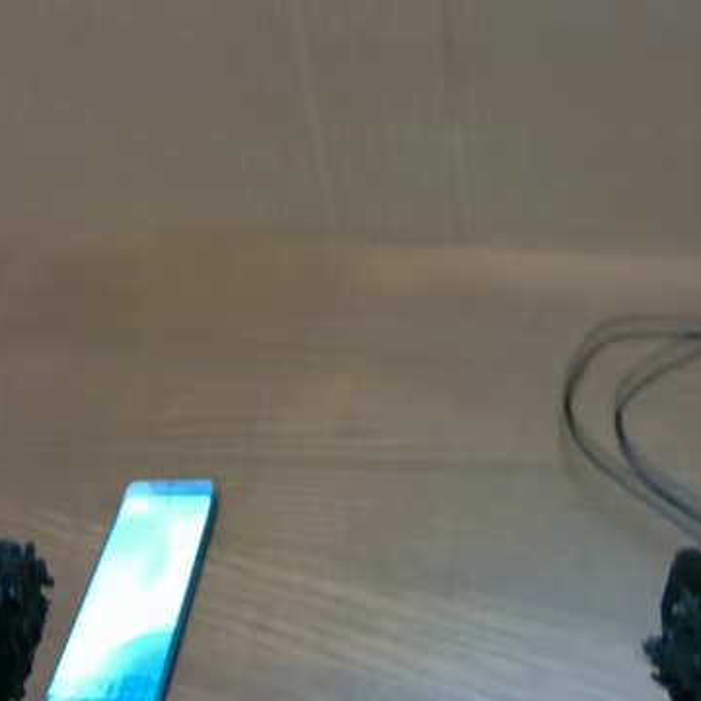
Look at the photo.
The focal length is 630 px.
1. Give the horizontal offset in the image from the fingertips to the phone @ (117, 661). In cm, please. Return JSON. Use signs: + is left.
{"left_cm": 14.9}
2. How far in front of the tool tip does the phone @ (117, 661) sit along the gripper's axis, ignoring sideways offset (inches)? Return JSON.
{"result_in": 7.7}
